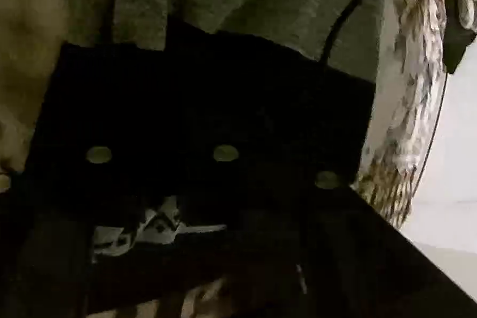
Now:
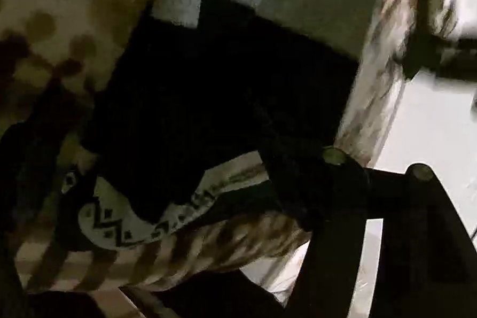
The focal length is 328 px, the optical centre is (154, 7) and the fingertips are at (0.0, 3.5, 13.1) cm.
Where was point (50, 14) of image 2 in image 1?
out of view
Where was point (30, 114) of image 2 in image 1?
out of view
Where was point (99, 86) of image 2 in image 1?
[17, 167]
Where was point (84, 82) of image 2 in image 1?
out of view
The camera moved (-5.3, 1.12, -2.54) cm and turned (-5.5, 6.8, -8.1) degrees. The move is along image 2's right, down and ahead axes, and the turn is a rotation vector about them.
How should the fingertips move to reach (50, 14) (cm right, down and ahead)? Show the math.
Same point in image 1: out of view, so can't triangulate
Depth ≈ 11.6 cm
Right of the camera = (x - centre x) × depth / focal length = (50 - 154) × 11.6 / 328 = -3.7 cm
Down from the camera = (y - centre y) × depth / focal length = (14 - 7) × 11.6 / 328 = 0.2 cm
Offset = (right, down, depth) - fingertips = (-3.7, 0.2, 11.6) - (0.0, 3.5, 13.1) = (-3.7, -3.3, -1.5) cm
Between the fingers? no
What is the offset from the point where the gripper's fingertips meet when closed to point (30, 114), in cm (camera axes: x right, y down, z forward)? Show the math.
Same point in image 1: out of view, so can't triangulate
Depth ≈ 11.8 cm
Right of the camera ≈ -4.9 cm
Down from the camera ≈ 4.2 cm
Offset = (right, down, depth) - fingertips = (-4.9, 4.2, 11.8) - (0.0, 3.5, 13.1) = (-4.9, 0.7, -1.3) cm
Between the fingers? maybe
